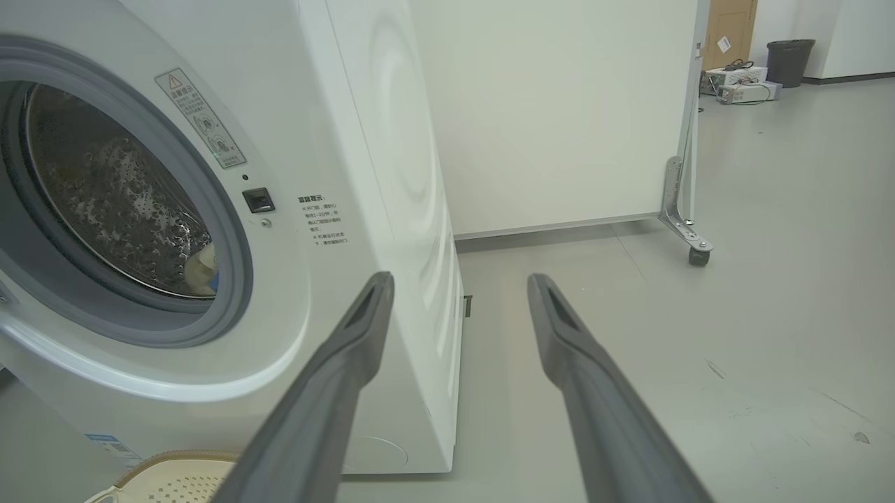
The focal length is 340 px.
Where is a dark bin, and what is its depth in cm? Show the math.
Position in the image: (789, 62)
Opposite edges: (790, 40), (790, 87)
Size in pixels = 87 - 40 = 47 px
Real size ≈ 31.1 cm
Distance = focal length · real size / size in pixels = 340 · 31.1 / 47 = 225.0 cm
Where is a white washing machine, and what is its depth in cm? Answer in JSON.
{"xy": [392, 139], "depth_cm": 38.4}
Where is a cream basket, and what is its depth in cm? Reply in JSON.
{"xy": [168, 478], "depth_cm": 47.2}
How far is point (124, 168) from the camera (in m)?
0.595
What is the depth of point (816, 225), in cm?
91.3
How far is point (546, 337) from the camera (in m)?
0.096
